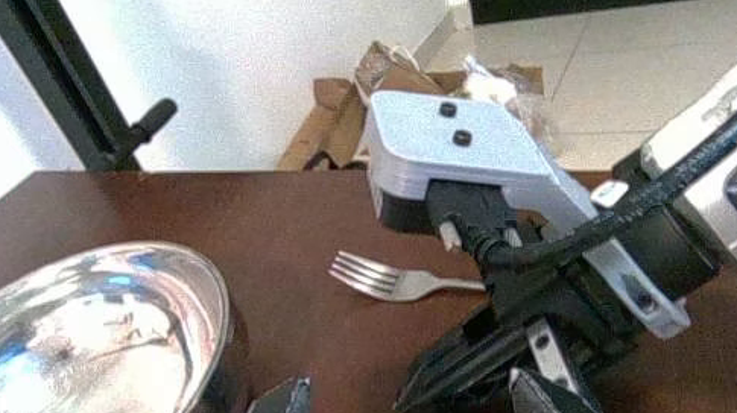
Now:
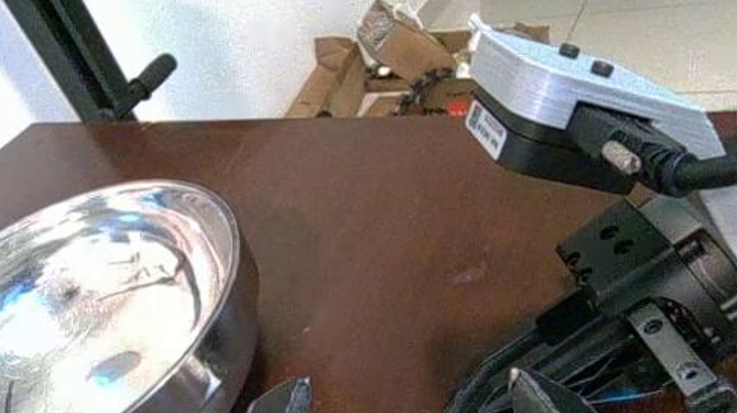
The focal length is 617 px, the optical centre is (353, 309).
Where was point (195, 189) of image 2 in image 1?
[185, 250]
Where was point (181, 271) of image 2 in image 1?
[173, 332]
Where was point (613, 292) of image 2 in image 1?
moved
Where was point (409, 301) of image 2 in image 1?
[400, 361]
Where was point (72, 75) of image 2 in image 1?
[74, 121]
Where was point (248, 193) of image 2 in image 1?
[244, 247]
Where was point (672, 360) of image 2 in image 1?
moved
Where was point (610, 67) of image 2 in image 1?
moved
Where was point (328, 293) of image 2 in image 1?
[321, 352]
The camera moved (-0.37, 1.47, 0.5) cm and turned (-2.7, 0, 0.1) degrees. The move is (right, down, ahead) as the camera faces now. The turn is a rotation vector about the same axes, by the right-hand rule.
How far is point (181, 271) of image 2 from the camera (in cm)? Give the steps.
Match in image 1: (173, 332)
Lens distortion: small
Corrected for the turn = (173, 332) rotated by (2.7, 0, -0.1) degrees = (173, 303)
Disparity in y = 303 − 271 = 32 px
Pixels from centre = 303 − 309 = -6 px
Depth = (focal length × move down − pixels from centre × move ahead) ÷ disparity = (617 × 1.47 − (-6) × 0.5) ÷ 32 = (906.99 − (-3)) ÷ 32 = 909.99 ÷ 32 = 28.4 cm
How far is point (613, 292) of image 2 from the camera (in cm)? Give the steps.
Match in image 1: it moved, so can't triangulate
Estimated depth ≈ 18.9 cm
